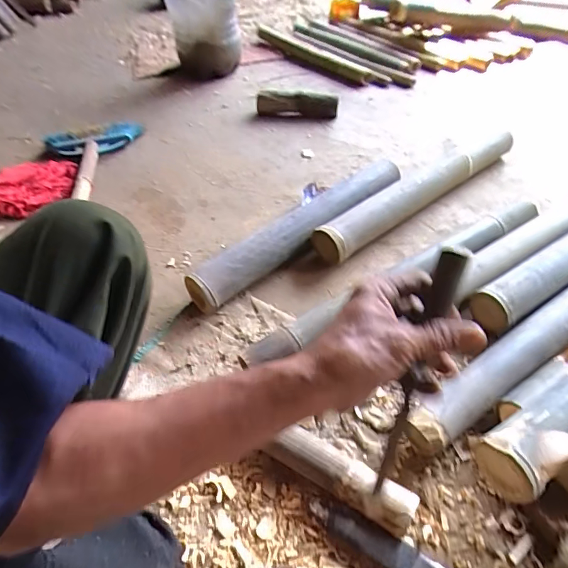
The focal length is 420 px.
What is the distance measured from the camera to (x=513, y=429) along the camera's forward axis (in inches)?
17.69

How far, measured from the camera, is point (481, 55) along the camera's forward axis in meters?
1.423

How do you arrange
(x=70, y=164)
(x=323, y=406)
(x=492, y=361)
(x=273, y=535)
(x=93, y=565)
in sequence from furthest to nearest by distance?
(x=70, y=164) > (x=492, y=361) > (x=273, y=535) > (x=93, y=565) > (x=323, y=406)

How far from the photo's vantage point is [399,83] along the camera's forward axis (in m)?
1.349

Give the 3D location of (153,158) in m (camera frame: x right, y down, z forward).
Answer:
(-0.346, -0.334, 1.121)

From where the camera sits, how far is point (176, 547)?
495 mm

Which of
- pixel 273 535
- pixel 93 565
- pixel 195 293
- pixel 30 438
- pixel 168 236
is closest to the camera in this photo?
pixel 30 438

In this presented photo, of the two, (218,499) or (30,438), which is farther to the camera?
(218,499)

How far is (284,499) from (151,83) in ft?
4.613

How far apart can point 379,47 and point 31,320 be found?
4.792 feet

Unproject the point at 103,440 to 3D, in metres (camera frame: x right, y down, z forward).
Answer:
(-0.122, 0.106, 0.283)

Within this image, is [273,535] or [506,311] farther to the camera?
[506,311]

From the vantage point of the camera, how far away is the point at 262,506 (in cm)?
52.3

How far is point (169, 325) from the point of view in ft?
2.434

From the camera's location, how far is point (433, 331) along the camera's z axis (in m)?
0.323

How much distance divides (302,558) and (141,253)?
39.1 centimetres

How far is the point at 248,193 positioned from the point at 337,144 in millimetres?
307

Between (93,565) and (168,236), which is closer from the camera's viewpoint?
(93,565)

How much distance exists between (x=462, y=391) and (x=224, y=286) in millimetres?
407

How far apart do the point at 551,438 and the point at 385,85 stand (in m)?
1.194

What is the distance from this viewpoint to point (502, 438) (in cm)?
44.7

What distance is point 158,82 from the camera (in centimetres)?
144.3

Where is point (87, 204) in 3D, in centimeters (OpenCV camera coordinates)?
(-16.9, -6.8, 36.3)
